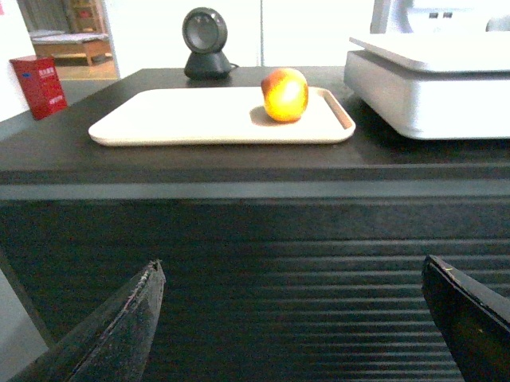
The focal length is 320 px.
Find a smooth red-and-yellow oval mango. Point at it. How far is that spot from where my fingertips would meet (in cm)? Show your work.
Where the fingertips would meet: pixel (290, 270), depth ≈ 10.0 cm
Smooth red-and-yellow oval mango: pixel (284, 95), depth ≈ 39.0 cm
Forward = object depth - fingertip depth = 39.0 - 10.0 = 29.0 cm
Right of the fingertips ≈ 1.8 cm
Down from the fingertips ≈ -14.8 cm
Total distance = √(forward² + right² + down²) = √(29.0² + 1.8² + (-14.8)²) = 32.6 cm
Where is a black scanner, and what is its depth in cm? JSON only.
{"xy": [206, 44], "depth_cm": 66.1}
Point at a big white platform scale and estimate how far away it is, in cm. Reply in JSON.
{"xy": [430, 83], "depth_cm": 29.3}
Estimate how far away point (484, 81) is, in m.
0.29
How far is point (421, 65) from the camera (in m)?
0.29
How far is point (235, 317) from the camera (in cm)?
39.5
